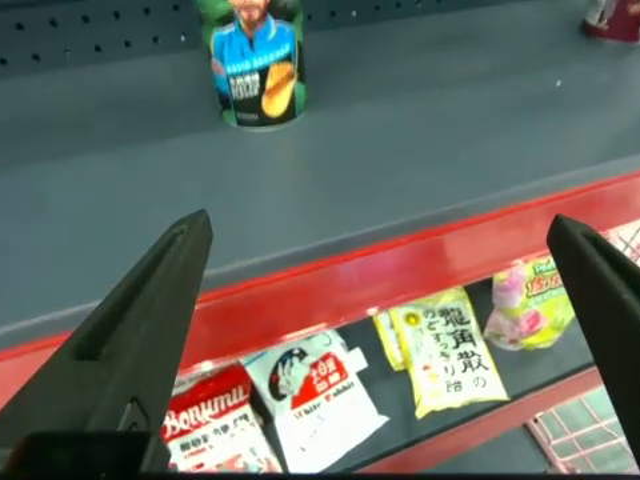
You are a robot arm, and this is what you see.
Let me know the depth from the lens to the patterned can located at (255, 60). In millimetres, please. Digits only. 286
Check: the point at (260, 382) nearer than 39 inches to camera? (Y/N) Y.
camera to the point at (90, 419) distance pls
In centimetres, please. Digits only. 7.1
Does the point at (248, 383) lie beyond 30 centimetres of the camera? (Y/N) Y.
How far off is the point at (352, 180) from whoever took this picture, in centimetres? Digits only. 27.5
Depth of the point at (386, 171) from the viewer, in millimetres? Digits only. 281
